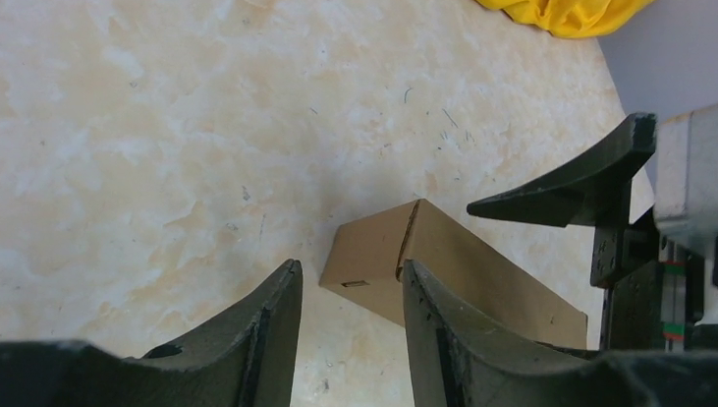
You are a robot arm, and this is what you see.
the spot at pixel 193,305 camera range ... 25.9 cm.
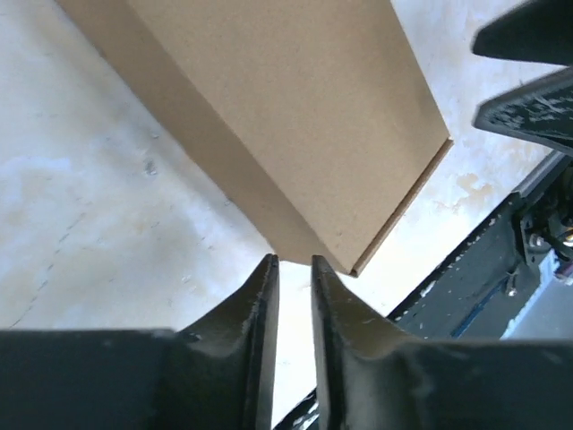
the spot at pixel 422,279 camera range ... 28.6 cm.
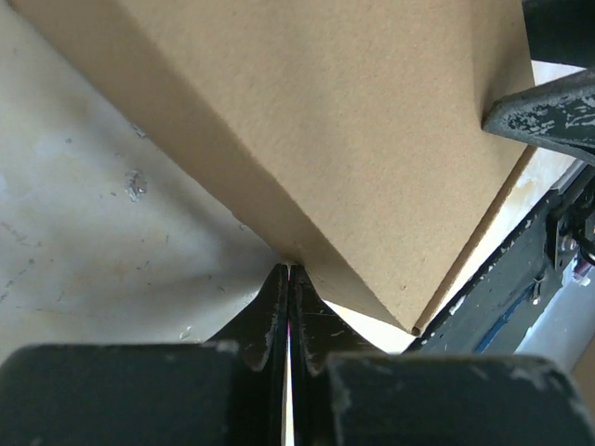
the spot at pixel 149,294 camera range ... 12.1 cm.
